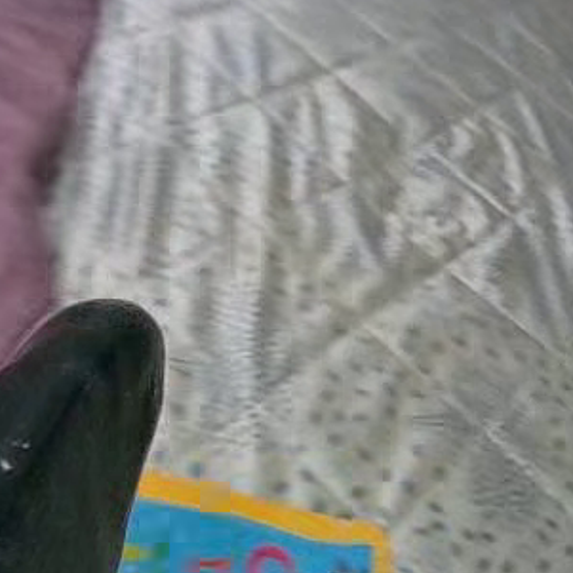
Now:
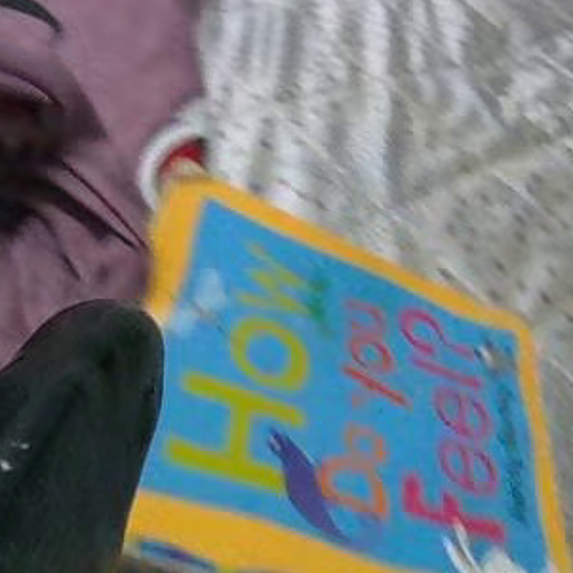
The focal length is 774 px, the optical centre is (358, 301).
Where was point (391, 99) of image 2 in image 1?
[265, 252]
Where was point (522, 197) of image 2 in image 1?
[397, 356]
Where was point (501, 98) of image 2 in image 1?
[388, 216]
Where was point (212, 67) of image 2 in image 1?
[71, 243]
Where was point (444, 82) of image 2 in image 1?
[326, 213]
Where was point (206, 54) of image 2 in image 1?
[65, 224]
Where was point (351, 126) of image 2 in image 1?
[220, 295]
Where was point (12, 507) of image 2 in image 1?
on the gripper
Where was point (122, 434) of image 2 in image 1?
on the gripper
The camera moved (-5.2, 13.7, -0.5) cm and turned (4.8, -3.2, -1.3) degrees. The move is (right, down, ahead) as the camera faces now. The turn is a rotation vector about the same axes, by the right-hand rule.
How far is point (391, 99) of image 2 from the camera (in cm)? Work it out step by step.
In image 1: (265, 252)
Lens distortion: small
Corrected for the turn = (265, 252) rotated by (-4.8, 3.2, 1.3) degrees = (309, 315)
Shift in y = 315 - 99 = 216 px
Pixels from centre = 315 - 301 = 14 px
Depth = (focal length × move down - pixels from centre × move ahead) / shift = (774 × 13.7 - 14 × (-0.5)) / 216 = (10603.8 - (-7)) / 216 = 10610.8 / 216 = 49.1 cm
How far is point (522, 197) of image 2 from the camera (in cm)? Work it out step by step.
In image 1: (397, 356)
Lens distortion: small
Corrected for the turn = (397, 356) rotated by (-4.8, 3.2, 1.3) degrees = (439, 423)
Shift in y = 423 - 197 = 226 px
Pixels from centre = 423 - 301 = 122 px
Depth = (focal length × move down - pixels from centre × move ahead) / shift = (774 × 13.7 - 122 × (-0.5)) / 226 = (10603.8 - (-61)) / 226 = 10664.8 / 226 = 47.2 cm
